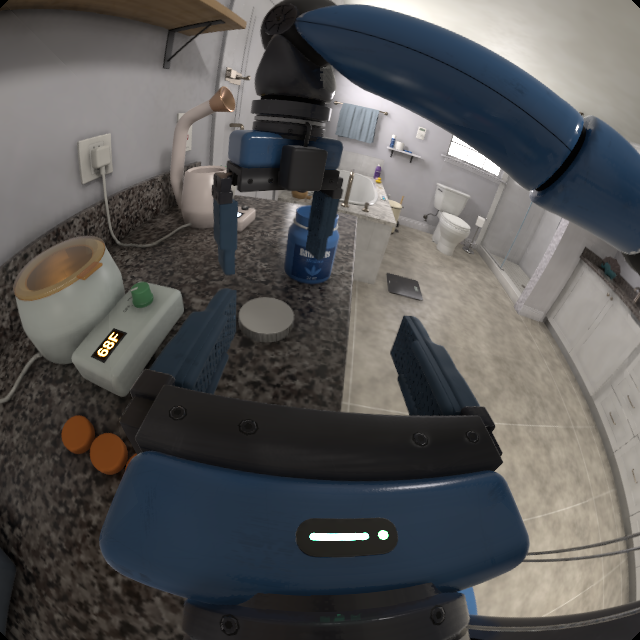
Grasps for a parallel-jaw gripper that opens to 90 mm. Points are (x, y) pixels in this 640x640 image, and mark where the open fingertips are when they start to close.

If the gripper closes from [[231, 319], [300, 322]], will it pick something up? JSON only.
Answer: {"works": true}

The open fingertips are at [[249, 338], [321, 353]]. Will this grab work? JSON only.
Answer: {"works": false, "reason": "finger_hits_object"}

